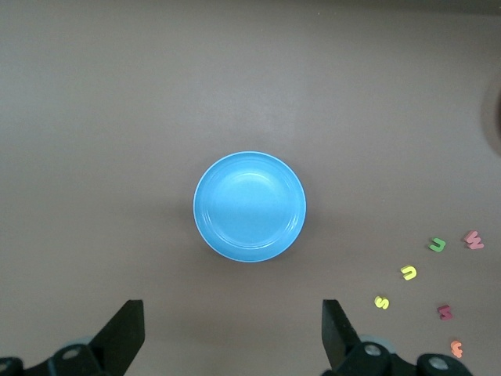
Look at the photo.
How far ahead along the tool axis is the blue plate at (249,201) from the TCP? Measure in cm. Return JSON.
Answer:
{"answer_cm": 38.7}
